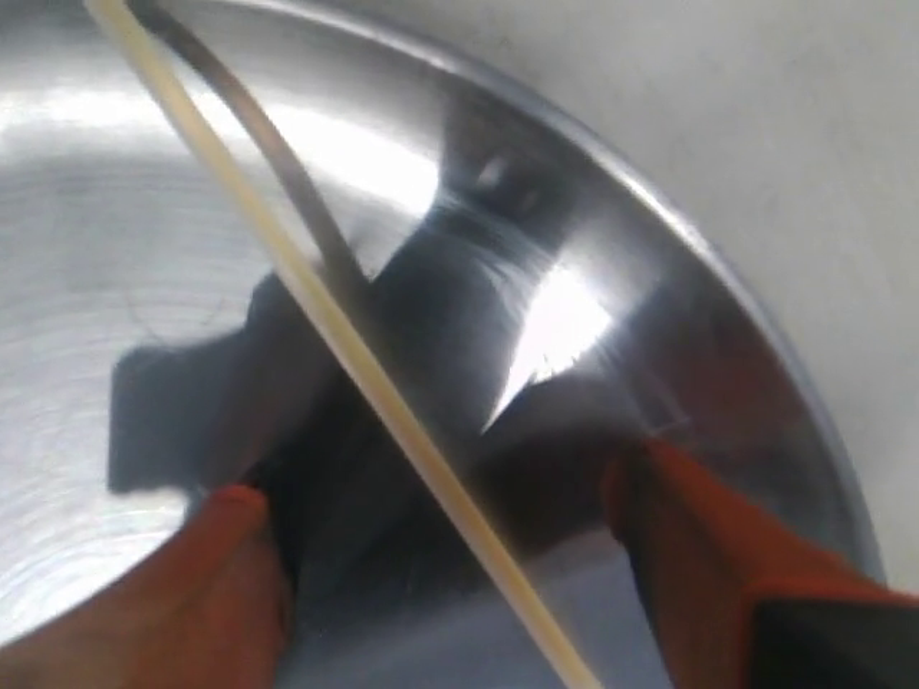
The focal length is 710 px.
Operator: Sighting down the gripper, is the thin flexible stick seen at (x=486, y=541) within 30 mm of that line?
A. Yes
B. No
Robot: A.
